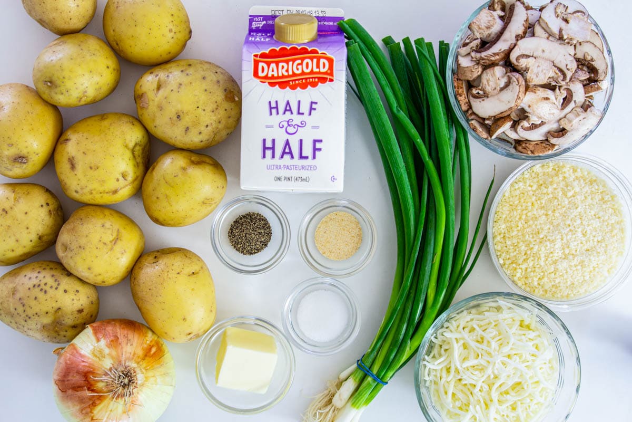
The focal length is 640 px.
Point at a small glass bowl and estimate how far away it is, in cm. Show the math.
Pixel: (237, 396)
Endpoints: (195, 358), (293, 378)
Size in pixels = sqrt((293 - 195)^2 + (378 - 358)^2) = 100 px
Real size: about 7.5 cm
Depth = focal length * real size / size in pixels = 640 * 7.5 / 100 = 48.0 cm
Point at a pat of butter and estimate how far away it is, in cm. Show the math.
Pixel: (246, 361)
Endpoints: (242, 390), (249, 329)
Size in pixels = sqrt((249 - 242)^2 + (390 - 329)^2) = 61 px
Real size: about 4.4 cm
Depth = focal length * real size / size in pixels = 640 * 4.4 / 61 = 46.2 cm
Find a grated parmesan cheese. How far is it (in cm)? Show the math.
Pixel: (559, 231)
Endpoints: (551, 161), (568, 298)
Size in pixels = sqrt((568 - 551)^2 + (298 - 161)^2) = 138 px
Real size: about 9.8 cm
Depth = focal length * real size / size in pixels = 640 * 9.8 / 138 = 45.4 cm
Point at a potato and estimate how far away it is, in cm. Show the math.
Pixel: (188, 104)
Endpoints: (134, 95), (240, 111)
Size in pixels = sqrt((240 - 134)^2 + (111 - 95)^2) = 107 px
Real size: about 7.4 cm
Depth = focal length * real size / size in pixels = 640 * 7.4 / 107 = 44.3 cm
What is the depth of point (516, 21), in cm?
42.4
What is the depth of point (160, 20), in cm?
43.7
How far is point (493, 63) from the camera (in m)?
0.425
